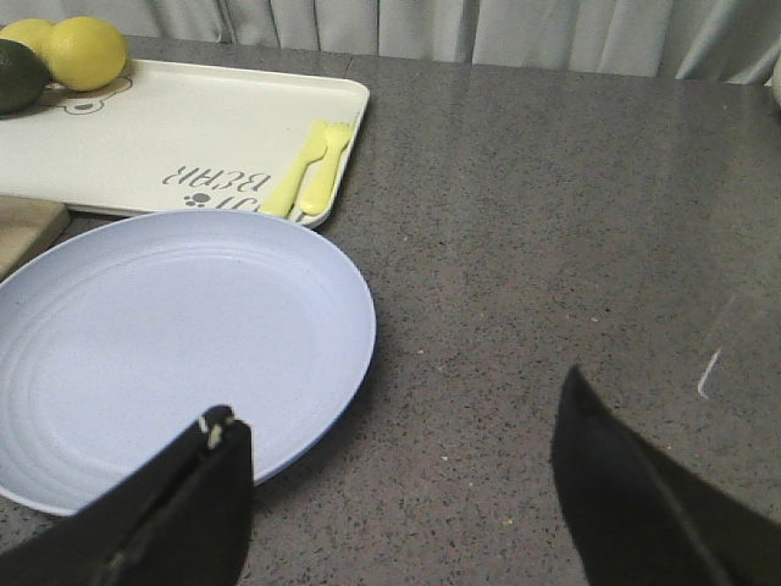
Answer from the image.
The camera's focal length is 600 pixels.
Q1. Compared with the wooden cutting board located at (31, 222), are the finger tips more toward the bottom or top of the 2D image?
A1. Bottom.

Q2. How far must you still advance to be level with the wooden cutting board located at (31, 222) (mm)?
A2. 315 millimetres.

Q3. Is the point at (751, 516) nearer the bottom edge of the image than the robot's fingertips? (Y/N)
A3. Y.

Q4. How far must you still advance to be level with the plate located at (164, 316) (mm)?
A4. 252 millimetres.

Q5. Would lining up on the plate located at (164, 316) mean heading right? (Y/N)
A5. N.

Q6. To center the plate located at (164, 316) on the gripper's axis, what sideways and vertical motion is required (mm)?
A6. 146 millimetres to the left, 86 millimetres down.

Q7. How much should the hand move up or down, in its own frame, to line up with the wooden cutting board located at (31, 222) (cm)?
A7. 4.2 centimetres down.

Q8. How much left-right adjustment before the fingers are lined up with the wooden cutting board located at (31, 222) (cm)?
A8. 25.7 centimetres to the left.

